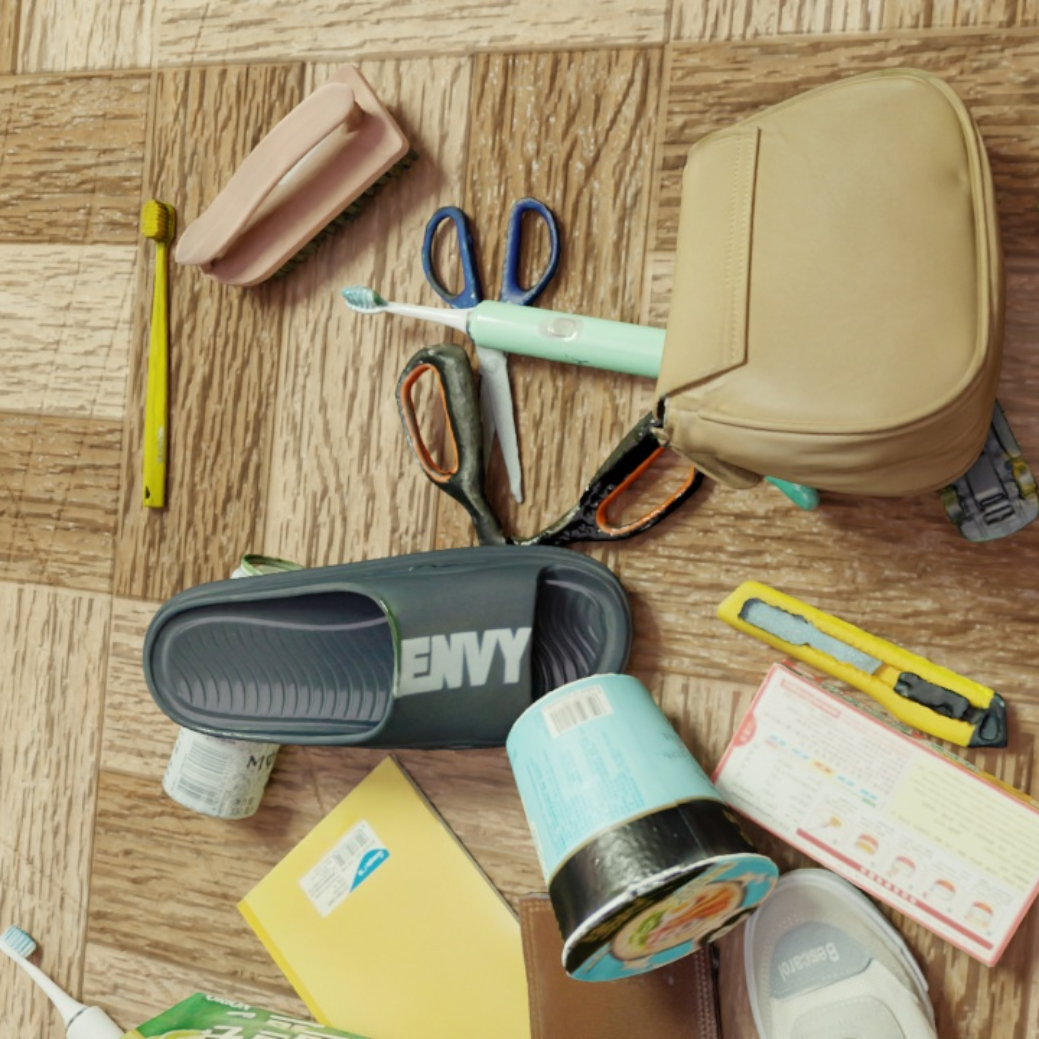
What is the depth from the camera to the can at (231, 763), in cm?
76.8
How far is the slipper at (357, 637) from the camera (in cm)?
68.7
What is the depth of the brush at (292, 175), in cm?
75.0
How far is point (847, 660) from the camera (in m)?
0.647
